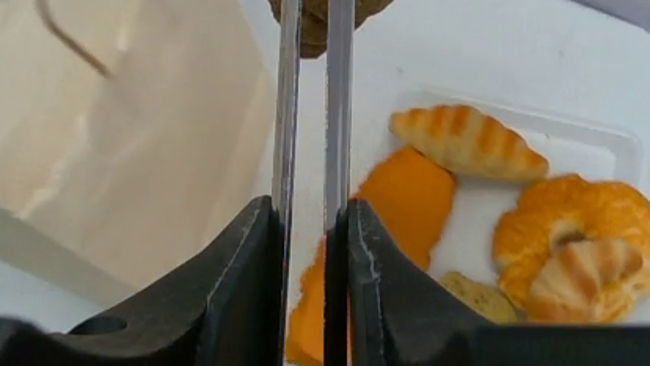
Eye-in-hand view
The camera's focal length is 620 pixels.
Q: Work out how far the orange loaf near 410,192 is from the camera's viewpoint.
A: Around 56.9 centimeters.
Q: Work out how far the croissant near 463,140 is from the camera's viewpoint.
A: Around 56.6 centimeters.
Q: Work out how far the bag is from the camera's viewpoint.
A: Around 35.2 centimeters.
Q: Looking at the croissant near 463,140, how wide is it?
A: It's about 6.0 centimeters across.
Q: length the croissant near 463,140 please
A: It comes to about 14.1 centimeters.
